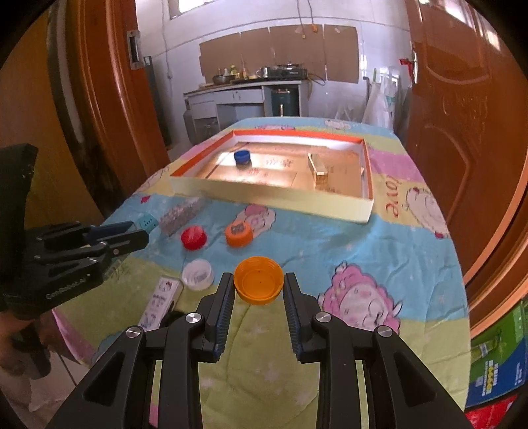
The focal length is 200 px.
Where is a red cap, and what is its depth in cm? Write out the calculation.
Pixel: (194, 238)
Edges: (182, 243), (205, 232)
Apparent span = √((205 − 182)² + (243 − 232)²) = 25 px
Real span ≈ 2.9 cm
Distance = focal length × real span ÷ apparent span = 200 × 2.9 ÷ 25 = 23.2 cm
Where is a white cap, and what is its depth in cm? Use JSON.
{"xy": [197, 274], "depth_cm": 18.6}
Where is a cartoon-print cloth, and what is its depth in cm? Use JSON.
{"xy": [346, 238], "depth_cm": 20.6}
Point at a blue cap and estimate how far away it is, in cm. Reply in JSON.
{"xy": [241, 156], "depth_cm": 34.7}
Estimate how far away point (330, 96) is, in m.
1.681
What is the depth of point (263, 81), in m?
1.416
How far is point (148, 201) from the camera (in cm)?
31.5
